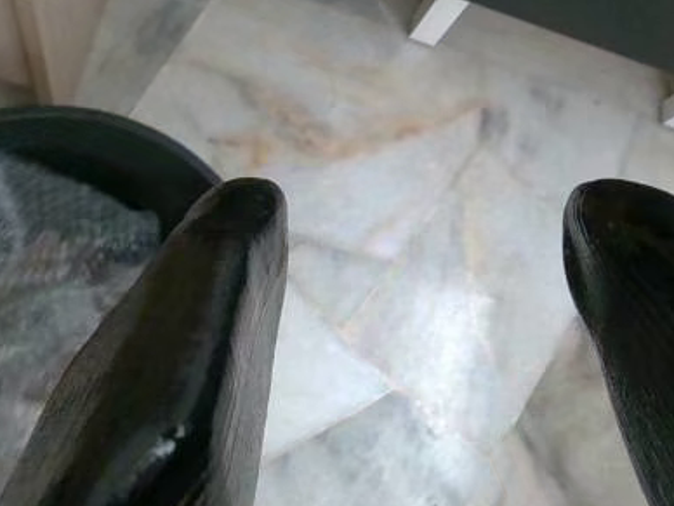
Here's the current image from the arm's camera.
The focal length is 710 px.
sensor-to-point (303, 308) distance (cm):
79.9
sensor-to-point (33, 197) distance (cm):
53.7
sensor-to-point (435, 199) distance (cm):
87.0
sensor-to-point (652, 312) distance (cm):
7.7
sensor-to-point (58, 292) distance (cm):
51.8
sensor-to-point (290, 503) distance (cm):
75.5
point (254, 19) distance to camera (cm):
84.1
point (435, 199) distance from point (33, 197) (cm):
48.7
